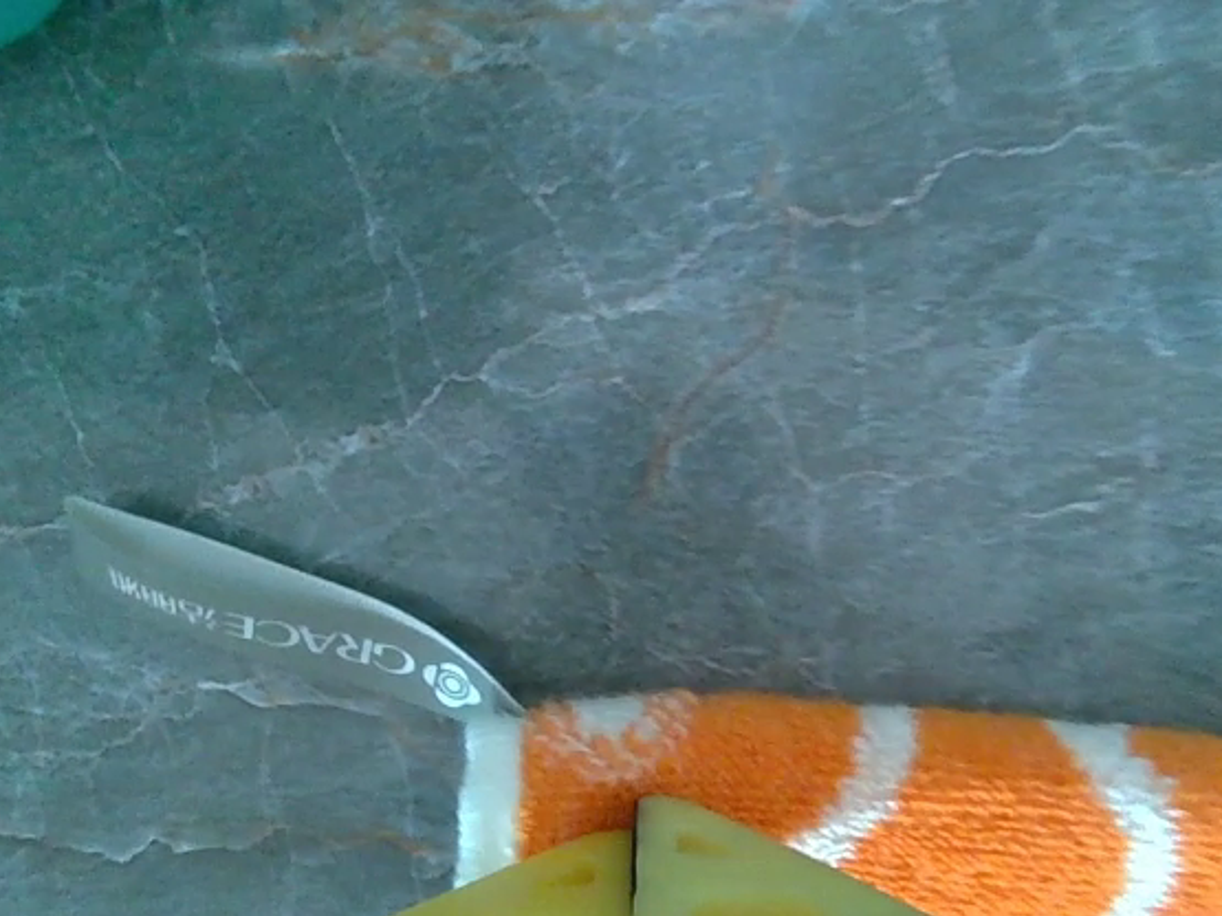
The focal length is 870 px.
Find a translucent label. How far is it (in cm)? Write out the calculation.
Location: (260, 630)
Opposite edges: (71, 540), (517, 702)
Apparent size = √((517 - 71)² + (702 - 540)²) = 475 px
Physical size ≈ 6.1 cm
Depth = focal length × physical size / apparent size = 870 × 6.1 / 475 = 11.2 cm
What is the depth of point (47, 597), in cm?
11.0
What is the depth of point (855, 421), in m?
0.11
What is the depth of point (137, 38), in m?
0.11
